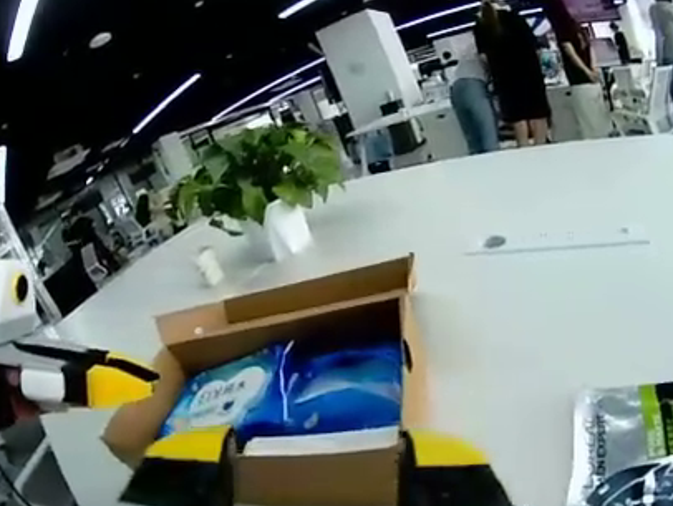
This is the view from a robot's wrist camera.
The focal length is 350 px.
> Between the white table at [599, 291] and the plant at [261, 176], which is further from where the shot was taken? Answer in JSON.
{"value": "plant"}
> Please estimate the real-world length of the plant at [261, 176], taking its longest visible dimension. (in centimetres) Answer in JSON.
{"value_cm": 39}
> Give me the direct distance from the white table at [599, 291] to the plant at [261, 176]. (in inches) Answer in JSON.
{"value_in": 24}
